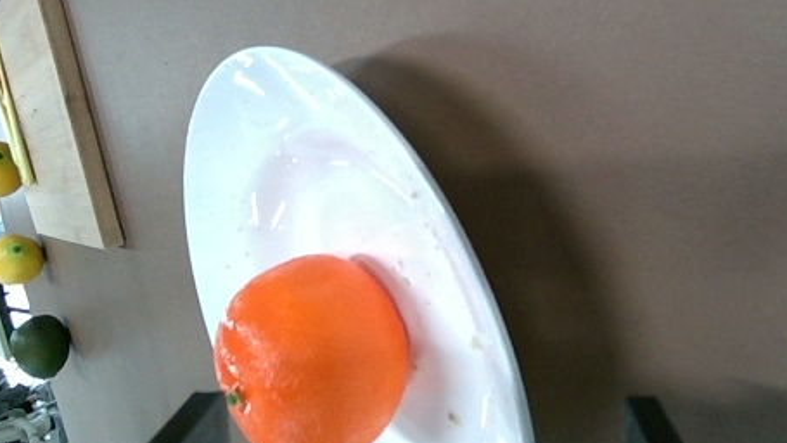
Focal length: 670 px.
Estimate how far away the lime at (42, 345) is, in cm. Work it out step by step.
Physical span ≈ 7.1 cm
Endpoints: (22, 326), (63, 366)
Span in pixels = sqrt((63 - 22)^2 + (366 - 326)^2) = 57 px
Depth = focal length * physical span / span in pixels = 670 * 7.1 / 57 = 83.5 cm
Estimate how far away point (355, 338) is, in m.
0.221
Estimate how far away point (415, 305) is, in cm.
22.7
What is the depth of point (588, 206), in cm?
18.0
